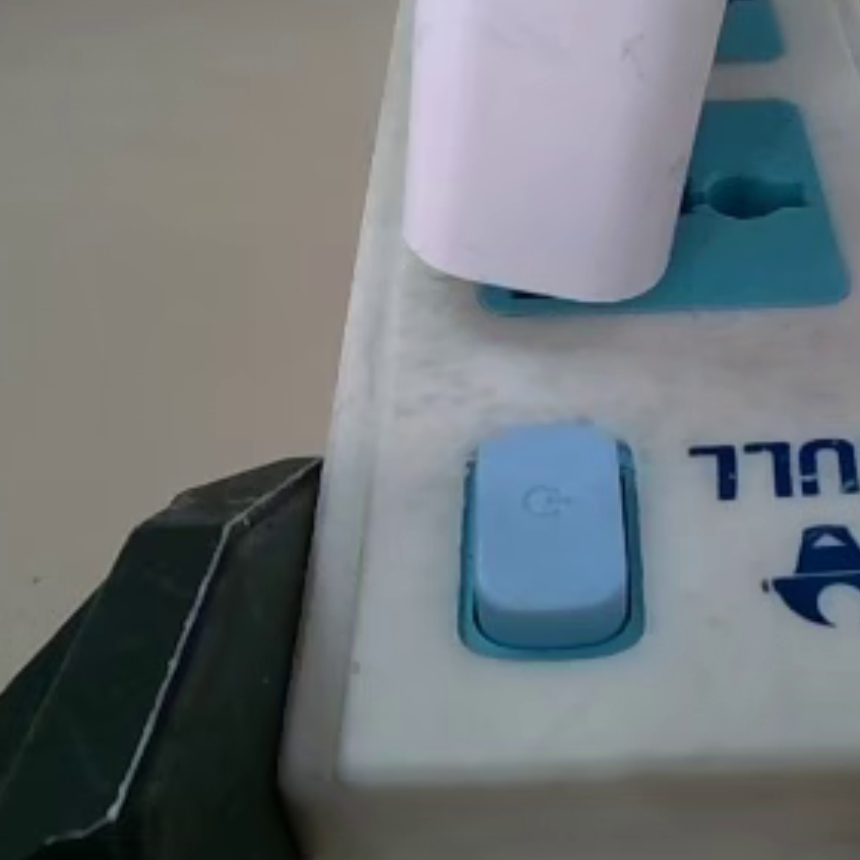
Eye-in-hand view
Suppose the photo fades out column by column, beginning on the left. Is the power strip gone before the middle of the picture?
no
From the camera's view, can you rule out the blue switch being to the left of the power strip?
no
